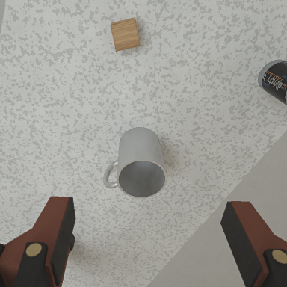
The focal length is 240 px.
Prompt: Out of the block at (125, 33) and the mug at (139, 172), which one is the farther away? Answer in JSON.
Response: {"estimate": "mug"}

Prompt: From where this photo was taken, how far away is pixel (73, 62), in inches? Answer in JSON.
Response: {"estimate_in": 14.8}

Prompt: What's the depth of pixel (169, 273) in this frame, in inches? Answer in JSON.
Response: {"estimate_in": 69.8}

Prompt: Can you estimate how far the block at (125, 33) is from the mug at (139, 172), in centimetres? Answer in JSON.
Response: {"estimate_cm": 23.6}

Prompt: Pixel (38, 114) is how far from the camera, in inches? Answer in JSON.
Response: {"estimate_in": 16.4}

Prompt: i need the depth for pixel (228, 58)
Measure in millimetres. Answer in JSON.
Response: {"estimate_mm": 387}

